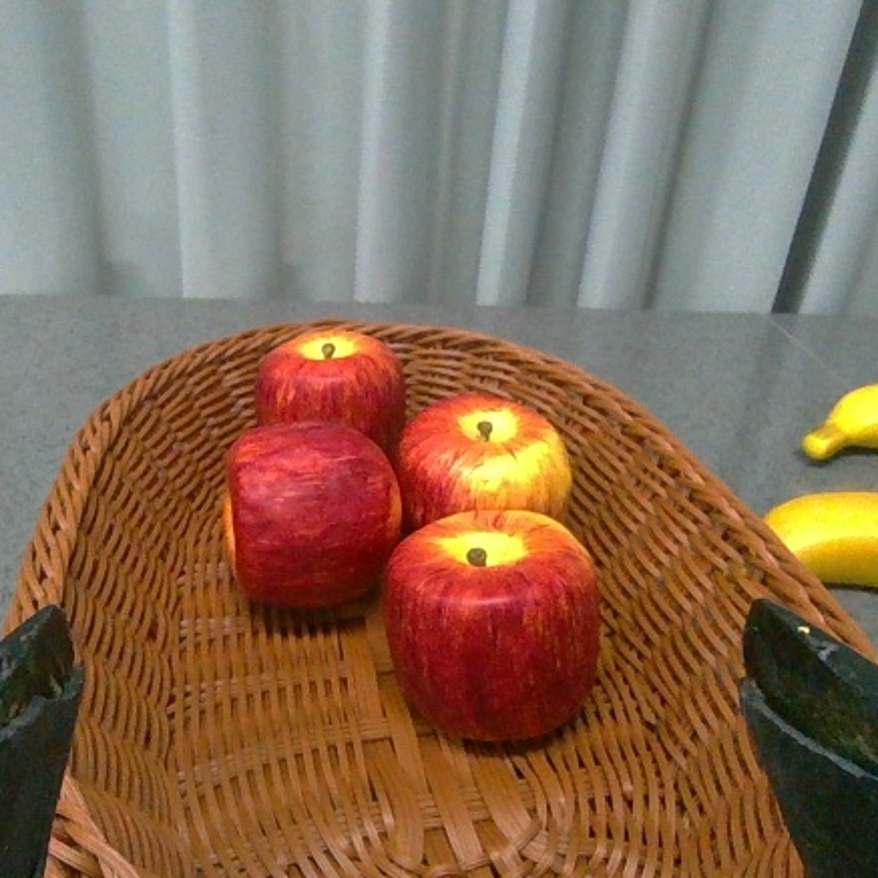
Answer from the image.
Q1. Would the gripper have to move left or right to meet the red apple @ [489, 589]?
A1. right

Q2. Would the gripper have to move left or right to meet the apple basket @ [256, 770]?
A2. left

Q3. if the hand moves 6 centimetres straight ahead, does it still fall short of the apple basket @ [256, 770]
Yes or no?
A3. Yes

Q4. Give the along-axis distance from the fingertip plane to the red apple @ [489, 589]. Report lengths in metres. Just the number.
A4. 0.102

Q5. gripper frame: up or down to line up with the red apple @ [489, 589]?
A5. down

